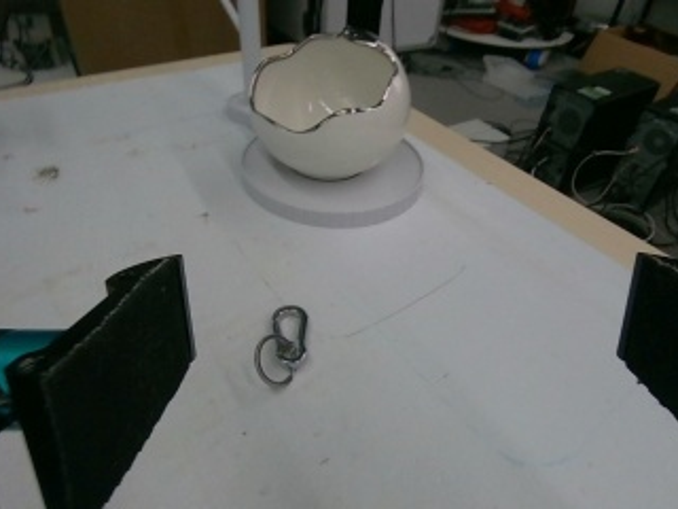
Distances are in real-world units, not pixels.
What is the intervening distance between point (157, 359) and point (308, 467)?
0.177m

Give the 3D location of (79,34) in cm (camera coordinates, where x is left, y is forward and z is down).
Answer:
(95.7, 172.4, -81.1)

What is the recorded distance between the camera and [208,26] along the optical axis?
186.4cm

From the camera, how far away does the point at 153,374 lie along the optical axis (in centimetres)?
7.7

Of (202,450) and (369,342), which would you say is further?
(369,342)

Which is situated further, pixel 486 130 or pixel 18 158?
pixel 486 130

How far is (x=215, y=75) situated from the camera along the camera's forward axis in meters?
0.599

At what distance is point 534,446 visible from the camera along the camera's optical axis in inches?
9.55

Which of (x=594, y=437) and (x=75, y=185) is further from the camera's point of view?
(x=75, y=185)

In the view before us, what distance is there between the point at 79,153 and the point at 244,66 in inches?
7.16

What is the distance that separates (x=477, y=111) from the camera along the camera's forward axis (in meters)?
2.270

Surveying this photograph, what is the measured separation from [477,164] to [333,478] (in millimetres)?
374

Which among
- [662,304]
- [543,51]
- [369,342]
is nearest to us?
[662,304]

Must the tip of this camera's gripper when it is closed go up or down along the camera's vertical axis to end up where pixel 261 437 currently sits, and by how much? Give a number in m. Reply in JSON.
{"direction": "down", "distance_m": 0.089}

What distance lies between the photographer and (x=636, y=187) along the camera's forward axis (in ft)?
5.007

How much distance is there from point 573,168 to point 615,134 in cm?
19.3

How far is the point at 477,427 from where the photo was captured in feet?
0.822

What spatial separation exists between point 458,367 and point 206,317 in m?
0.162

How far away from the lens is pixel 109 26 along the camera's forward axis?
172.7 centimetres

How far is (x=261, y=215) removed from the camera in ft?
1.252

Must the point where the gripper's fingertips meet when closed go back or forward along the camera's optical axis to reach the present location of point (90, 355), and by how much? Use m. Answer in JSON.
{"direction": "back", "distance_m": 0.051}

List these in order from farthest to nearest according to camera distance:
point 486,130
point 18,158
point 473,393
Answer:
1. point 486,130
2. point 18,158
3. point 473,393

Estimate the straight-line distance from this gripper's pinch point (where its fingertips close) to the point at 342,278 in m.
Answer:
0.220

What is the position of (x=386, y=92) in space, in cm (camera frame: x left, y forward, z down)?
(-3.6, 34.2, -12.1)

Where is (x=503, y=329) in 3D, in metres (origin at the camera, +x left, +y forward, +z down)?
(-0.109, 0.302, 0.050)

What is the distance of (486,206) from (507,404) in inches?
7.77

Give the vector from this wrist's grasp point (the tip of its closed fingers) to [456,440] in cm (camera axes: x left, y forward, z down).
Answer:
(-5.0, 13.2, 9.3)
